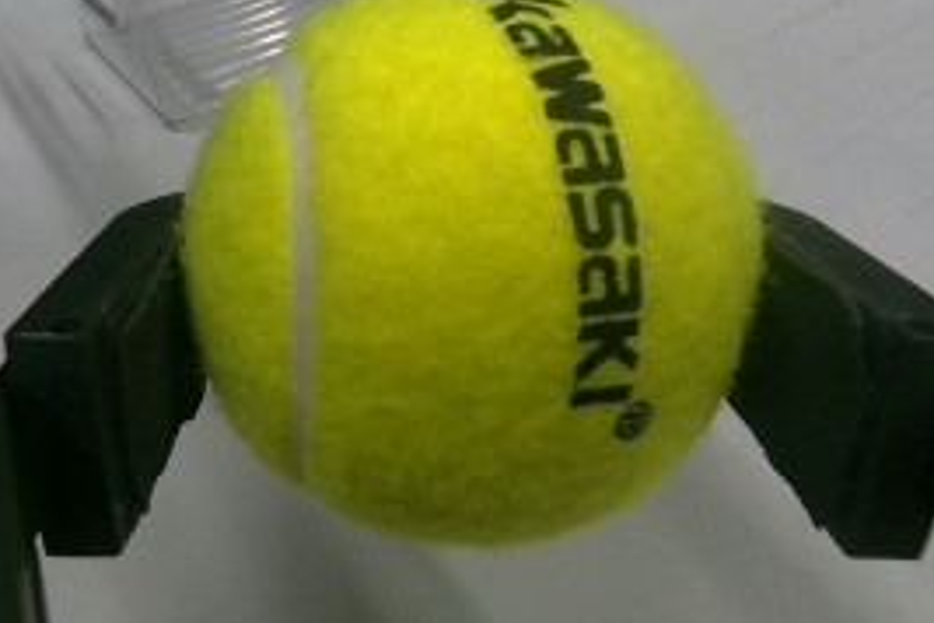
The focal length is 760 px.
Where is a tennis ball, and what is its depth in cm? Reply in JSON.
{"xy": [473, 208], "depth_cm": 6.2}
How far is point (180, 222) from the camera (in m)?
0.091
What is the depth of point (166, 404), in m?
0.080
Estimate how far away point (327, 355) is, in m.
0.067
